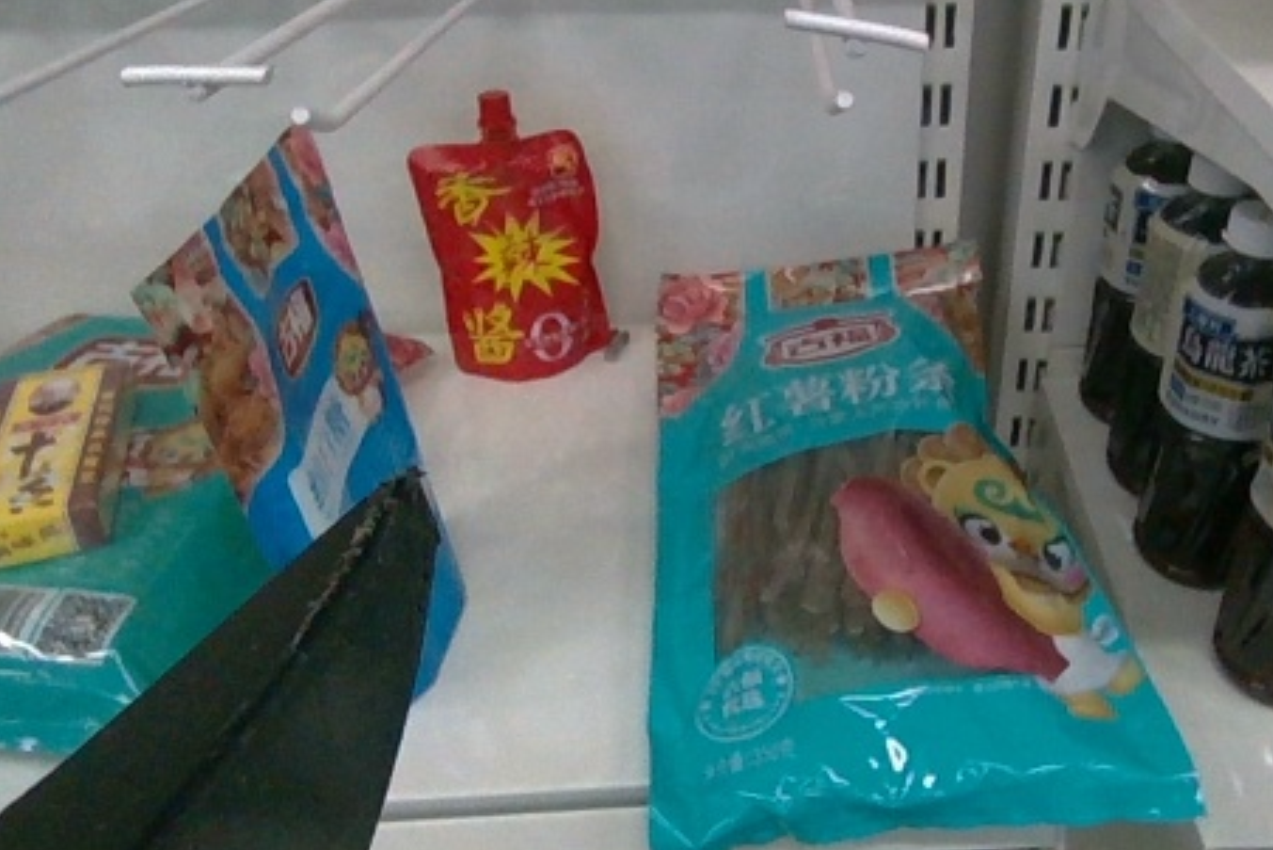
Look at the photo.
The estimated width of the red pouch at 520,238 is 9.4 cm.
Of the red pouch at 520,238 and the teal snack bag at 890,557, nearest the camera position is the teal snack bag.
